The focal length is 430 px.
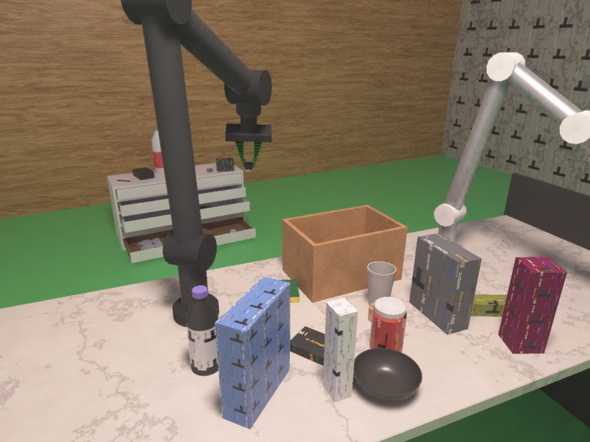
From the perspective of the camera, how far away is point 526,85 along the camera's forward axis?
1.07 meters

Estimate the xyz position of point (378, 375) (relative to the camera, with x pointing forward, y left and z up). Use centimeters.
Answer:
(90.5, -17.6, -32.5)

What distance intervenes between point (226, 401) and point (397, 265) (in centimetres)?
66.5

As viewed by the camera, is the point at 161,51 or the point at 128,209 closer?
the point at 161,51

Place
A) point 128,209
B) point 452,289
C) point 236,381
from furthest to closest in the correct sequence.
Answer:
point 128,209
point 452,289
point 236,381

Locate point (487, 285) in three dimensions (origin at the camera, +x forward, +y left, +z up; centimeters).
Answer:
(125.5, -56.1, -18.8)

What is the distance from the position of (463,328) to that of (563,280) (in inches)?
10.02

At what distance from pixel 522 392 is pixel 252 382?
1.878 feet

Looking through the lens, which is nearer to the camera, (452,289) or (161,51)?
(161,51)

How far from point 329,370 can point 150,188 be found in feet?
7.48

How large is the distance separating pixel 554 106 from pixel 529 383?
641 millimetres

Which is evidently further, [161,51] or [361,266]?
[361,266]

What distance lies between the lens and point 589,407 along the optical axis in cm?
155.8

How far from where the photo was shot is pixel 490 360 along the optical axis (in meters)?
0.96

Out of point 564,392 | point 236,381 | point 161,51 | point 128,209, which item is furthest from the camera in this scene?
point 128,209

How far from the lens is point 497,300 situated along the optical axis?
111.5 centimetres

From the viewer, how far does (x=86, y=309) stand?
3.702 feet

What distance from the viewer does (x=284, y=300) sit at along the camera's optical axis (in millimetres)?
829

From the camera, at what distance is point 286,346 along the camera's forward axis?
0.88m

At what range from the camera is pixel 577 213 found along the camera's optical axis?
1495mm

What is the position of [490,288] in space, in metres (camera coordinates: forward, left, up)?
(1.240, -0.565, -0.195)

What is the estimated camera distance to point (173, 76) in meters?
0.84

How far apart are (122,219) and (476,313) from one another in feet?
7.55
